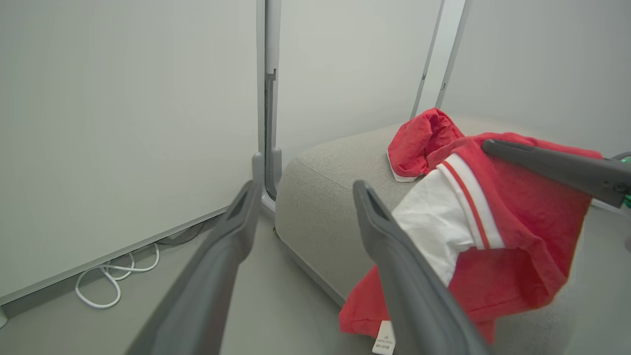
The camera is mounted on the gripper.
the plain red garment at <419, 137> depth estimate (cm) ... 41
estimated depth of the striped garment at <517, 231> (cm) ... 15
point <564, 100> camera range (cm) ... 96
